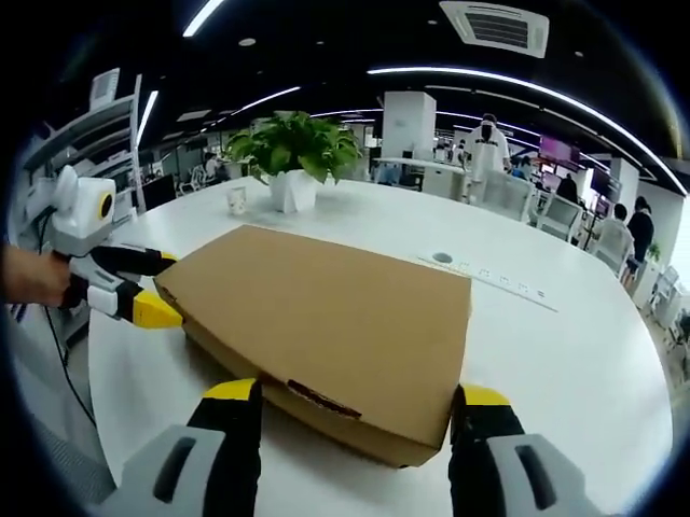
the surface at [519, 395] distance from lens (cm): 17.2
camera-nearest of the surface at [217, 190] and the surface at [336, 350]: surface at [336, 350]
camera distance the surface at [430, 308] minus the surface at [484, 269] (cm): -24.5
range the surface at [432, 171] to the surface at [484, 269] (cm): 284.3
